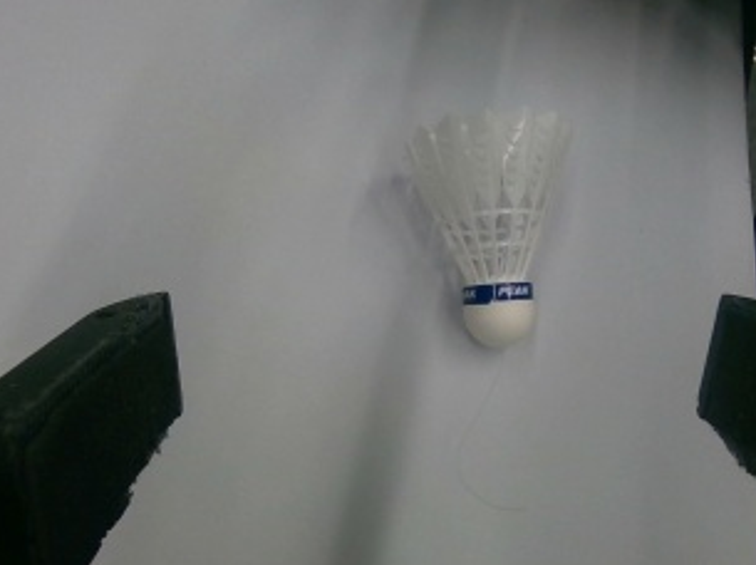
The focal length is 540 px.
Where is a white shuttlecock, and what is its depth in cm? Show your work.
Position in the image: (484, 157)
Edges: (488, 112), (488, 345)
Apparent size = 345 - 112 = 233 px
Physical size: about 8.0 cm
Depth = focal length * physical size / apparent size = 540 * 8.0 / 233 = 18.5 cm
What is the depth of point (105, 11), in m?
0.253
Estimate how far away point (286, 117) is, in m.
0.238
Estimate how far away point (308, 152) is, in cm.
23.2
